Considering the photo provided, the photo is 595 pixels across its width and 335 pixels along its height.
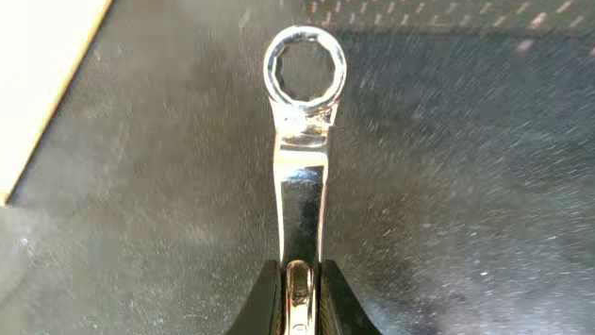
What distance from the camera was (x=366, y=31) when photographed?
32.1 centimetres

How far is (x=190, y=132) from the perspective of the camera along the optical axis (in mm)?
352

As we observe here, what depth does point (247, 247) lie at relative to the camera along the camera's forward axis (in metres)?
0.280

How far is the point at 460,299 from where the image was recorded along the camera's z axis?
218 millimetres

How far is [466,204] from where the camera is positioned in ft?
0.781

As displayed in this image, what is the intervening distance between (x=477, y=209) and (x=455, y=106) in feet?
0.302

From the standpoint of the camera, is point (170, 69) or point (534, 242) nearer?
point (534, 242)

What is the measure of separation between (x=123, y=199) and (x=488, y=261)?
0.366 meters

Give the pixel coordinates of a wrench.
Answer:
(301,176)

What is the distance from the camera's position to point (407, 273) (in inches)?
9.20

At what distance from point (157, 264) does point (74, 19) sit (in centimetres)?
45.4

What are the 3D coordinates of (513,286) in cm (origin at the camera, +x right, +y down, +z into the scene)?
(14.9, 8.2, 21.1)

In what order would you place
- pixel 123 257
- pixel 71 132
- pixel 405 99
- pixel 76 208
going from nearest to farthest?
pixel 405 99 → pixel 123 257 → pixel 76 208 → pixel 71 132

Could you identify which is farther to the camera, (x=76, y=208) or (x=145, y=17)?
(x=145, y=17)

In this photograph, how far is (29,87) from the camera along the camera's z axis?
1.541ft

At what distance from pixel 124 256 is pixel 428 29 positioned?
15.19 inches

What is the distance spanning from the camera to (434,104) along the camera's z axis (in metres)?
0.274

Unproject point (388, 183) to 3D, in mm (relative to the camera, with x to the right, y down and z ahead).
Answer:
(77, 14, 262)
